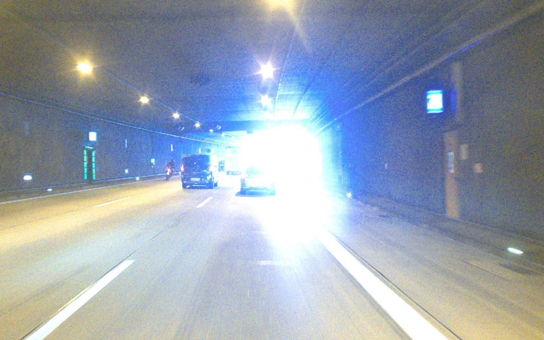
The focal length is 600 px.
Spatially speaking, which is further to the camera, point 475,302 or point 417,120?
point 417,120

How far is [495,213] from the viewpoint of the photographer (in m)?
13.4

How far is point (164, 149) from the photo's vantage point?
63931 millimetres

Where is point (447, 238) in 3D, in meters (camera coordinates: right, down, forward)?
(3.69, 1.38, 12.76)

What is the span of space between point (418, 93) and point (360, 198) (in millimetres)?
6859

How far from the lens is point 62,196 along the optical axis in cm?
2769

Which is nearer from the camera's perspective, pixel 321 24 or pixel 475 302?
pixel 475 302

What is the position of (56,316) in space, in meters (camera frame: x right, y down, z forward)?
(-2.16, 1.40, 5.97)

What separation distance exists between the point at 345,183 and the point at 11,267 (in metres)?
28.8

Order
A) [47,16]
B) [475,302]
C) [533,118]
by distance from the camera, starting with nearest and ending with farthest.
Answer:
1. [475,302]
2. [533,118]
3. [47,16]

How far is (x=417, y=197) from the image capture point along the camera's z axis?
1968 centimetres

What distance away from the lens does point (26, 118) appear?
92.7ft

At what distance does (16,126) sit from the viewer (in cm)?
2711

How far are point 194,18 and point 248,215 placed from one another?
586 centimetres

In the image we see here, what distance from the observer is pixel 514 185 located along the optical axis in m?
12.4

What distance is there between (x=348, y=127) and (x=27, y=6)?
22.8m

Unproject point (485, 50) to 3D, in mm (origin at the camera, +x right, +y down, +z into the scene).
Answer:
(4794, -2558, 13631)

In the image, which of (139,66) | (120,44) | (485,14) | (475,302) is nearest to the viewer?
(475,302)

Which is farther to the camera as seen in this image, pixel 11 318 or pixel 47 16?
pixel 47 16

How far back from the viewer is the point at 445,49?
16.4 m

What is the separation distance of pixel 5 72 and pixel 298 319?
20.1 m

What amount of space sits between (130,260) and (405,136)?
44.7ft

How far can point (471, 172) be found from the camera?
48.1ft
